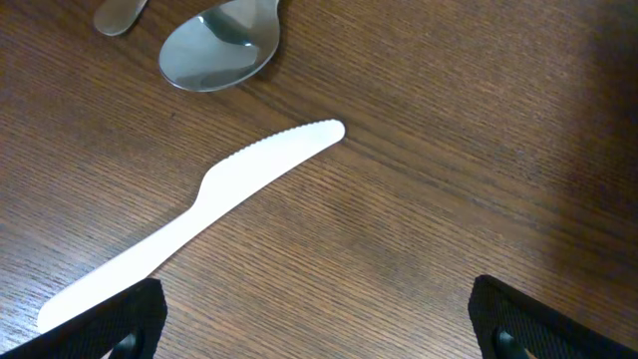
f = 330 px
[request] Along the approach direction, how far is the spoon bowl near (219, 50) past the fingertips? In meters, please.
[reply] 0.102
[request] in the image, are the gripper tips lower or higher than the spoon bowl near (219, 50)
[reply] lower
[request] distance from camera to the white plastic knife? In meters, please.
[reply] 0.159
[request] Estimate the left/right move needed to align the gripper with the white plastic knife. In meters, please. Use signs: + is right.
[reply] -0.059
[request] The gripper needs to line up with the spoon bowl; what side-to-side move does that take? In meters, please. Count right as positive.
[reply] -0.049
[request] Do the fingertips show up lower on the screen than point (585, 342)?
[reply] no
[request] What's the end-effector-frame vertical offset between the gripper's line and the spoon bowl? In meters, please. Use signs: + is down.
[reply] -0.060
